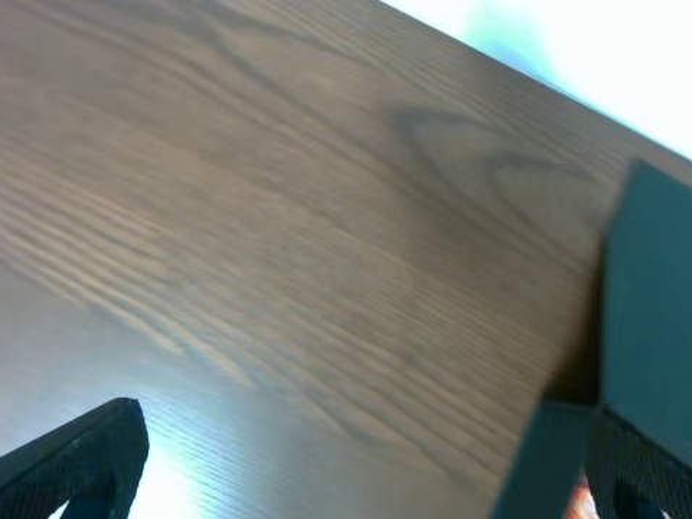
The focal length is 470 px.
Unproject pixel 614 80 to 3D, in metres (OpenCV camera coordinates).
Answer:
(0.240, -0.160, 0.406)

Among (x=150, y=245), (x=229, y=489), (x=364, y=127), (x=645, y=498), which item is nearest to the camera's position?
(x=645, y=498)

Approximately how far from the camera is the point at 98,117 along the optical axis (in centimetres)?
38.3

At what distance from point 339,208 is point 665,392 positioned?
274 mm

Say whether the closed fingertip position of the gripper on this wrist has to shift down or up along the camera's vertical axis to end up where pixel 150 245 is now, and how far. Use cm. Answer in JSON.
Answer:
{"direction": "up", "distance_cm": 4.5}

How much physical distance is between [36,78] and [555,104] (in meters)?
0.446

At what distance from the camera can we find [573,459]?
0.977 feet

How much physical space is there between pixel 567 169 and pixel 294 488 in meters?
0.351

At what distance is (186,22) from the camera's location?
40.6cm

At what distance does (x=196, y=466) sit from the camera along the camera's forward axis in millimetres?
341

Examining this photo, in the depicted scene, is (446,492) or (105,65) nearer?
(446,492)

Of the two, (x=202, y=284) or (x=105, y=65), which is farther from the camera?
(x=105, y=65)

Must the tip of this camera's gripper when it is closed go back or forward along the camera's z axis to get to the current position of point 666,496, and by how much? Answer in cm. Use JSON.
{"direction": "back", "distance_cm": 2.6}

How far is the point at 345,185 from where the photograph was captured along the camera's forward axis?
1.283 feet

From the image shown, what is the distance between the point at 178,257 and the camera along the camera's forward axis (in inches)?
14.48

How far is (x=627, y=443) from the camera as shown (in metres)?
0.079

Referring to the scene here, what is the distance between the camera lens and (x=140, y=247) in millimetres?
367

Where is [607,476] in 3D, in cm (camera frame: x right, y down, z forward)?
(4.9, 4.1, 8.5)

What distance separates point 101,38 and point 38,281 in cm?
20.8

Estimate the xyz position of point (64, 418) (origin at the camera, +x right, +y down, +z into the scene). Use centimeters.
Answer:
(-20.2, 11.4, 34.0)

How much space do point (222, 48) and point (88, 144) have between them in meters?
0.137

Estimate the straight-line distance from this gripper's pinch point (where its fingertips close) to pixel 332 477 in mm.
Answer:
284

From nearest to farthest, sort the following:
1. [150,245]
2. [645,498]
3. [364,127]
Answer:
[645,498], [150,245], [364,127]

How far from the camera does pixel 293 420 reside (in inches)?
13.90

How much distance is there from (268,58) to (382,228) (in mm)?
178

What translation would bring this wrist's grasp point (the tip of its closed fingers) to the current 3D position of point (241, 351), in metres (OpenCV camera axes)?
(-0.082, 0.036, 0.264)
